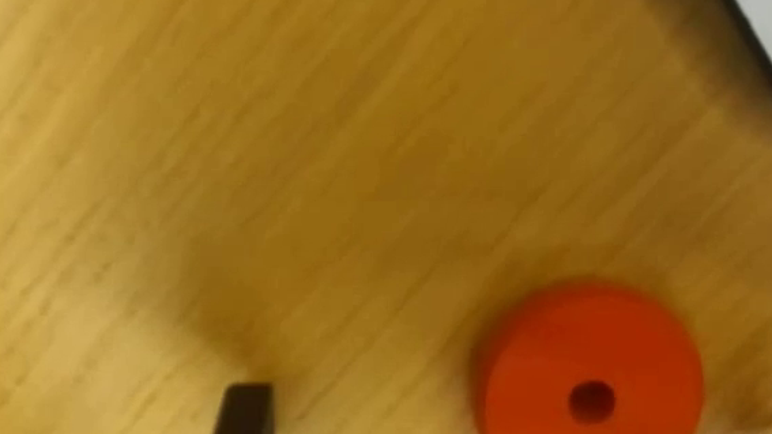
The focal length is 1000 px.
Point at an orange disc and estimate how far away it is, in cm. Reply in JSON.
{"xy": [591, 370], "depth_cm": 15.5}
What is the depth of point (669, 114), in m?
0.154
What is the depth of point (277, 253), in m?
0.160
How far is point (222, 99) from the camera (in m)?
0.153
